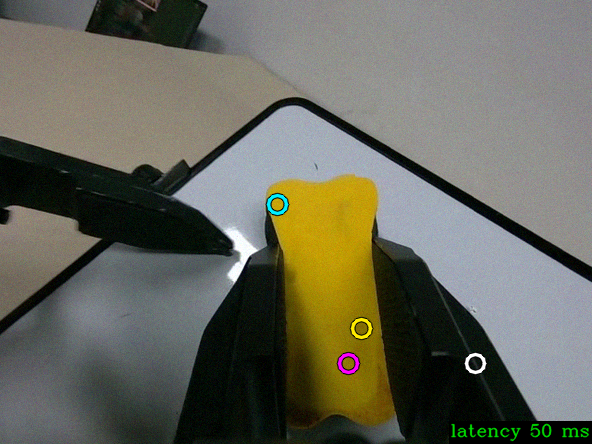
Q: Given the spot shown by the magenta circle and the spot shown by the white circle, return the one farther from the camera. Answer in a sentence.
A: My answer is the spot shown by the magenta circle.
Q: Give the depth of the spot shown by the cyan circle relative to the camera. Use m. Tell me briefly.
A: 0.110 metres or so.
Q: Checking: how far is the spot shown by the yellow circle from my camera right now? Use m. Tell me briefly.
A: Estimated at 0.094 metres.
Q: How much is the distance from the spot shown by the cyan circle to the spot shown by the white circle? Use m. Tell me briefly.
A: Close to 0.067 metres.
